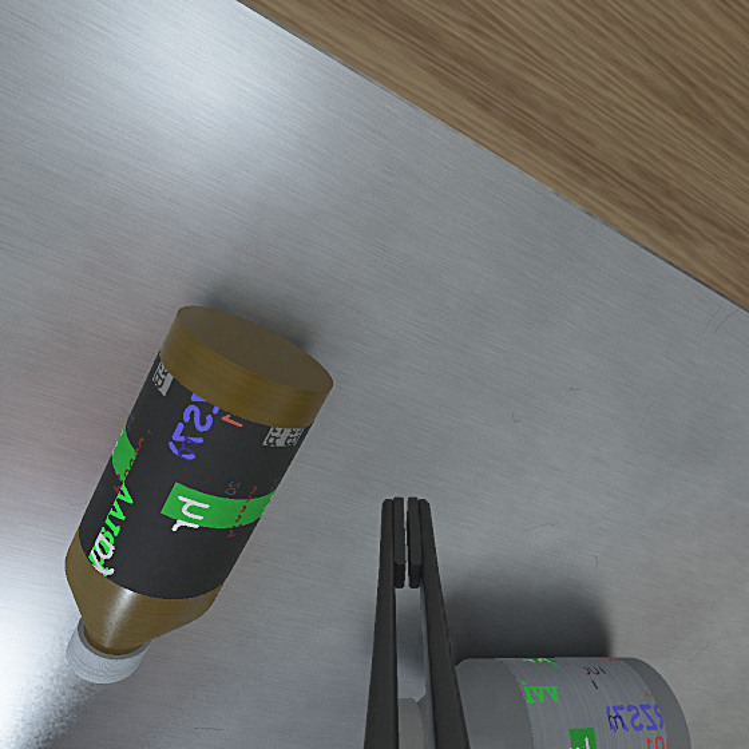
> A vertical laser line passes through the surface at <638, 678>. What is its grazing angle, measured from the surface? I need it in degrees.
1°
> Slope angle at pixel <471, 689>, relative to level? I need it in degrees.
87°
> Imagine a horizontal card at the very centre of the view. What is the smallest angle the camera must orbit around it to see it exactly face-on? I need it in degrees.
22°
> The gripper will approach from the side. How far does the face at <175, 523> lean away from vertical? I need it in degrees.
88°
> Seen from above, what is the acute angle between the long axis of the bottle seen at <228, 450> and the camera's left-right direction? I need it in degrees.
60°
